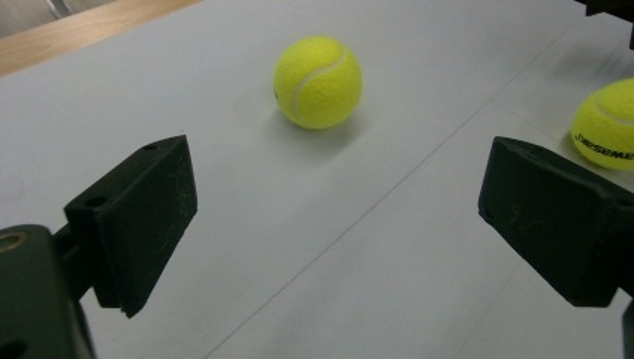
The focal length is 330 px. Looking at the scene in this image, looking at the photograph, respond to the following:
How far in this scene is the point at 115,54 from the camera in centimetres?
30.2

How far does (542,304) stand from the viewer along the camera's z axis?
0.195m

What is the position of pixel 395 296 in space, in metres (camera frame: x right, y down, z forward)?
(0.047, 0.070, 0.192)

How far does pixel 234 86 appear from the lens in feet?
0.935

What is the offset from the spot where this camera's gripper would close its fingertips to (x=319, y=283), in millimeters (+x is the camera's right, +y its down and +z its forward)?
(-3, 67, 86)

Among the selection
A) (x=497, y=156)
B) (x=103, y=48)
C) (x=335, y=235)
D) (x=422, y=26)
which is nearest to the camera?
(x=497, y=156)

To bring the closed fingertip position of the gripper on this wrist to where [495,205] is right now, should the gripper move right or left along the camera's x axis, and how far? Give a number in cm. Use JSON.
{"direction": "right", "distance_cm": 4.4}

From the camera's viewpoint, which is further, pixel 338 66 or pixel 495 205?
pixel 338 66

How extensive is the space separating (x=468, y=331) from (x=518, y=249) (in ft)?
0.421

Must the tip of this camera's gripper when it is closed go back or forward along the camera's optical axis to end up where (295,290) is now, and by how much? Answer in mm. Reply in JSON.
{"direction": "forward", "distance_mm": 83}

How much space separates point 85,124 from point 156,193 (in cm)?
23.1

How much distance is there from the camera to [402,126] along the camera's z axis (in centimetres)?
27.0

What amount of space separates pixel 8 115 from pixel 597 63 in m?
0.546

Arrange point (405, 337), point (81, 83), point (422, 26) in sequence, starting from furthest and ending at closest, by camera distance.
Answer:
point (422, 26), point (81, 83), point (405, 337)

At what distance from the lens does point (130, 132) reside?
25.0cm

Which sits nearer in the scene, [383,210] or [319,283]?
[319,283]

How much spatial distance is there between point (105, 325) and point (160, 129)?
14.3cm

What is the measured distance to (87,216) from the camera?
6.1cm

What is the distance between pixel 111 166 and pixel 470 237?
0.256m

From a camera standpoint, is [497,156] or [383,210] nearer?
[497,156]

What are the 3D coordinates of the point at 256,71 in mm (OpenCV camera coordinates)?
(-56, -100, 297)

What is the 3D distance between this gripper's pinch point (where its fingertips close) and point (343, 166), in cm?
13.6

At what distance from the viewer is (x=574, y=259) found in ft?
0.223

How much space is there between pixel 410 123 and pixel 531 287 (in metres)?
0.146

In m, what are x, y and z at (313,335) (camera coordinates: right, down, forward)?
(-0.002, 0.086, 0.178)

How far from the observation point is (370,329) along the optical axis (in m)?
0.182

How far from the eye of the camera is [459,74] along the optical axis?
314mm
